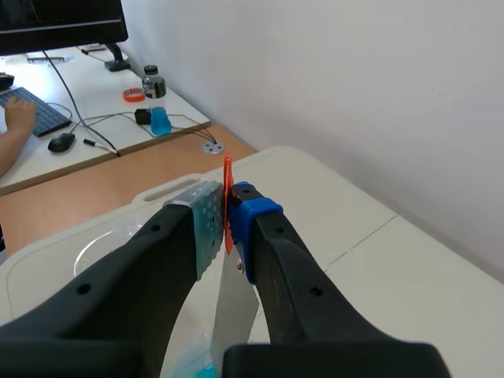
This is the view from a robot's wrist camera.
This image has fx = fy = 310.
Query: Sliding the bottle located at (x=153, y=82) toward the monitor? Push it right or left, as the camera sees it?
Result: left
Query: If I poke the monitor on its left side, will it slide toward the centre of the photo?
Result: yes
Query: Looking from the bottom of the picture upward, is the bottle located at (x=153, y=82) seen earlier than the monitor?
Result: yes
